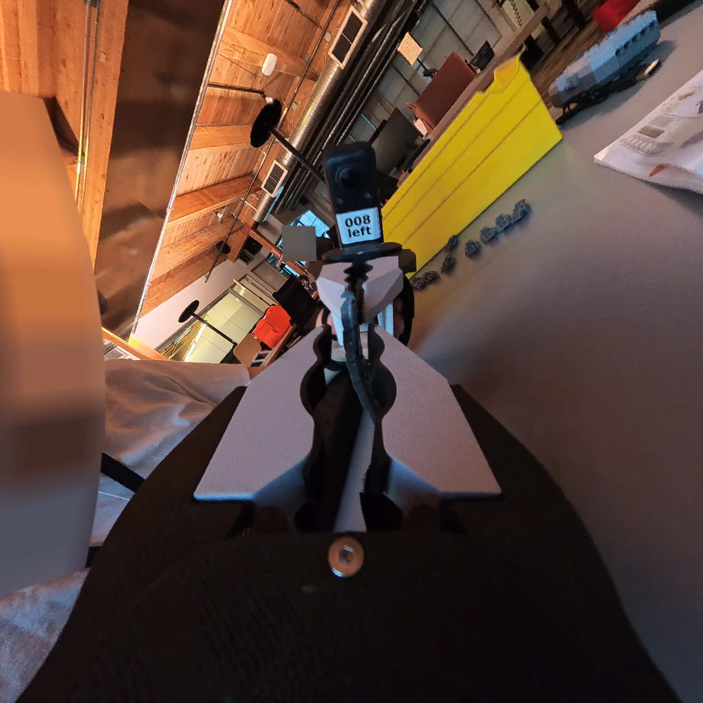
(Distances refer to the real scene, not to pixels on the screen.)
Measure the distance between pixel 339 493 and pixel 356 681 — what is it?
227 millimetres

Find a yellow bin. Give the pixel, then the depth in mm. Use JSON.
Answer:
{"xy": [468, 171], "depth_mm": 385}

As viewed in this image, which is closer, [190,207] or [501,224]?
[501,224]

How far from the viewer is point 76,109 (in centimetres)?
254.6

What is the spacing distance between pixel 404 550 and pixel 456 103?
2.437m

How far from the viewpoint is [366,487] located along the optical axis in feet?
0.743

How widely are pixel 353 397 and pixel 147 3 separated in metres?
3.565

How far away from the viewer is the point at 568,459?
0.126 m

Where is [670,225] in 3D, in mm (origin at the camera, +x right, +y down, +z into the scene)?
(170, -67, 157)

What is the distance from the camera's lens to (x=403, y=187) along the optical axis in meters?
0.586

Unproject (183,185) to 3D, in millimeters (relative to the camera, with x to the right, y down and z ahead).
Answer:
(-2639, -2610, 4637)

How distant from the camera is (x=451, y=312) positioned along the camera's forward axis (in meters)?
0.302

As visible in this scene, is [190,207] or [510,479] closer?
[510,479]

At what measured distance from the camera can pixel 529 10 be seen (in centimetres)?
436.6

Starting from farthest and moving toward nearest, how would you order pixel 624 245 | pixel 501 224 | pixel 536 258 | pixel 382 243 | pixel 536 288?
pixel 501 224
pixel 382 243
pixel 536 258
pixel 536 288
pixel 624 245

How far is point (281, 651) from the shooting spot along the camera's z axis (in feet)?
0.133

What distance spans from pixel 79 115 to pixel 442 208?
377.5 centimetres

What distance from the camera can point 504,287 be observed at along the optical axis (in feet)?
0.824
